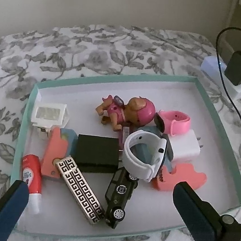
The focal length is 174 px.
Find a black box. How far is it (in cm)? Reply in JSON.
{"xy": [98, 155], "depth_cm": 20.2}
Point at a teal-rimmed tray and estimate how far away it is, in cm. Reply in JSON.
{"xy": [211, 120], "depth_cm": 24.3}
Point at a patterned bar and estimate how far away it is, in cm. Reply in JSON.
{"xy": [81, 190], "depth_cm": 18.2}
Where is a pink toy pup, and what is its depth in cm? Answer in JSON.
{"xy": [124, 110], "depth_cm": 23.1}
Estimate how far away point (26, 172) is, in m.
0.202
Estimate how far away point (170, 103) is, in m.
0.277
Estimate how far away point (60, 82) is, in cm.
28.1
